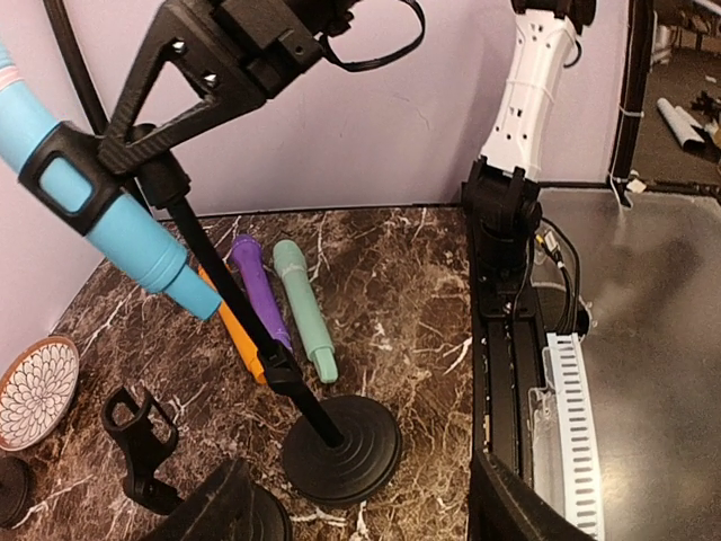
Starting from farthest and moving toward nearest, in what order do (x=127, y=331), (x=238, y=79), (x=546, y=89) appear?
(x=127, y=331)
(x=546, y=89)
(x=238, y=79)

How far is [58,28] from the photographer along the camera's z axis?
0.510 meters

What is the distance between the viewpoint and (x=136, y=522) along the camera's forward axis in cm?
30.9

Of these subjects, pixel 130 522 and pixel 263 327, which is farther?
pixel 130 522

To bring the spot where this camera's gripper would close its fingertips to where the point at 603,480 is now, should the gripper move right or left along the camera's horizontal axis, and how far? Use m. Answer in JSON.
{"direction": "right", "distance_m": 0.233}

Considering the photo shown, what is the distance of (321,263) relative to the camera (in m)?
0.566

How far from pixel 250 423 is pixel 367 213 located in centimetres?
38.6

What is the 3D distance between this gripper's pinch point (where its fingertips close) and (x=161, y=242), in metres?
0.151

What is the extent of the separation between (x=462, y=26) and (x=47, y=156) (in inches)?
21.97

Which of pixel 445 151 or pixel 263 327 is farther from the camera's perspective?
pixel 445 151

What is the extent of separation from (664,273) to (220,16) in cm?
59.4

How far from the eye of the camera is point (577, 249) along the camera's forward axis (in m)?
0.490

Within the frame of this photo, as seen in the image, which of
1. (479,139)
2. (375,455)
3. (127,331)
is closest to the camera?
(375,455)

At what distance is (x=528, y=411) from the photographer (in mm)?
344

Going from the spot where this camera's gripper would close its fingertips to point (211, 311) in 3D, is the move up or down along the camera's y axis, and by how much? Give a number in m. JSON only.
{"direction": "up", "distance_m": 0.031}

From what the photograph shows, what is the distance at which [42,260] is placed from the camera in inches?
22.39

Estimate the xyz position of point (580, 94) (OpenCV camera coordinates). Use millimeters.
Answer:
(371, -288, 503)

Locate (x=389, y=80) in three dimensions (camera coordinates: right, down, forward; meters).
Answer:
(0.061, -0.304, 0.562)

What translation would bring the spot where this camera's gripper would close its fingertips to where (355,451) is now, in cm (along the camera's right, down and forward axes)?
(0.1, 9.9, 21.5)

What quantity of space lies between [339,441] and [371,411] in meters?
0.040

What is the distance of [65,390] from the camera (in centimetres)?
44.2

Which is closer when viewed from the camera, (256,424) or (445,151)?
(256,424)

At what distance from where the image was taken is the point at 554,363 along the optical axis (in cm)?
37.4

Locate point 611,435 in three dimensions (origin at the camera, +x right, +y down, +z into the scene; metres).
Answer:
(0.259, 0.162, 0.300)

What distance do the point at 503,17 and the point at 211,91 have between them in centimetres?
51.3

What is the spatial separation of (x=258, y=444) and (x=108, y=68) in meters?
0.746

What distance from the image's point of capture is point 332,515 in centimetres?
30.6
